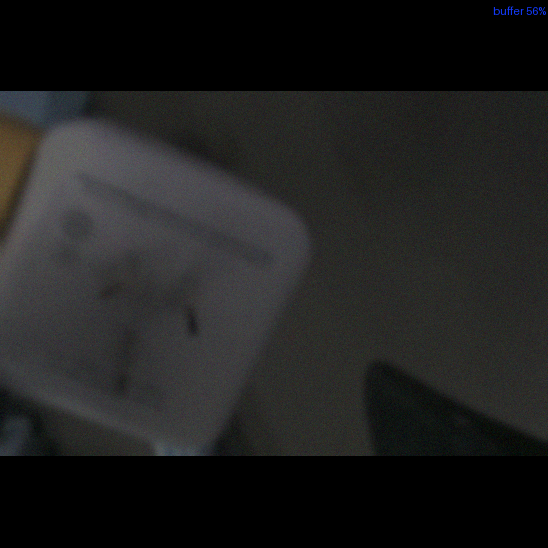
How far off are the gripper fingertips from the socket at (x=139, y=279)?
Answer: Roughly 4.6 cm
